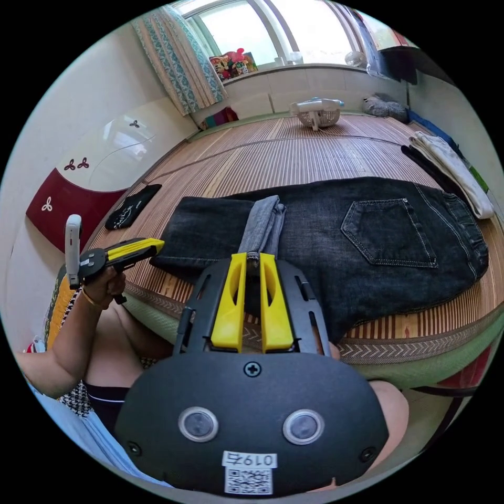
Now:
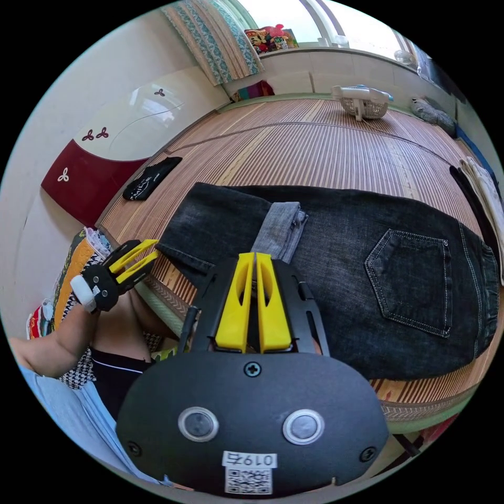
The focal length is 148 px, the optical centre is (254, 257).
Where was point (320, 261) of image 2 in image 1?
[305, 237]
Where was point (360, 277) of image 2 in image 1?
[340, 240]
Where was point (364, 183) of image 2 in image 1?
[325, 176]
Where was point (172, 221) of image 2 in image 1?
[162, 235]
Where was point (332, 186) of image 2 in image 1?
[300, 183]
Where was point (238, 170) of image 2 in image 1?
[218, 186]
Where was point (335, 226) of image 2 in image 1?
[309, 209]
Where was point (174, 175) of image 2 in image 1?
[156, 200]
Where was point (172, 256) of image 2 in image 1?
[167, 264]
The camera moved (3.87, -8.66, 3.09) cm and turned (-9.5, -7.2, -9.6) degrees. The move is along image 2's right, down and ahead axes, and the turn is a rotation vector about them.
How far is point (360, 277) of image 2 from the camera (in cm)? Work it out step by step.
Match in image 1: (340, 240)
Lens distortion: too large to triangulate
Estimated depth ≈ 23.1 cm
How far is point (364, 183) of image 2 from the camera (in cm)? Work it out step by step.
Match in image 1: (325, 176)
Lens distortion: too large to triangulate
Estimated depth ≈ 31.7 cm
